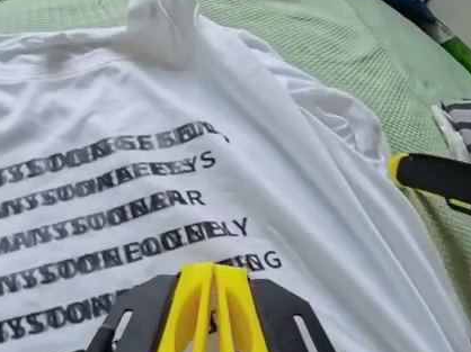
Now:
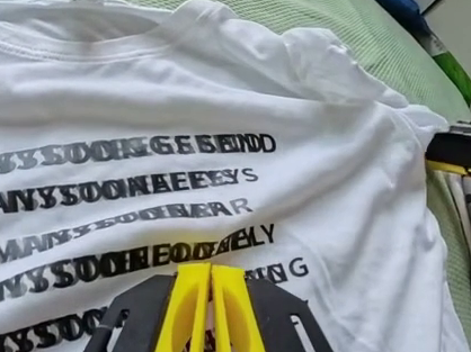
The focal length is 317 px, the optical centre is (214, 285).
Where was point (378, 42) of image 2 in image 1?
[374, 34]
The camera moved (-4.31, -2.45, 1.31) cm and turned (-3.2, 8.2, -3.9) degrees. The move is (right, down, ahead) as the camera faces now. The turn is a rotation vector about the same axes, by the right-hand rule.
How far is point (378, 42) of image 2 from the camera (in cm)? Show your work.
In image 1: (374, 34)
Lens distortion: too large to triangulate
Estimated depth ≈ 50.3 cm
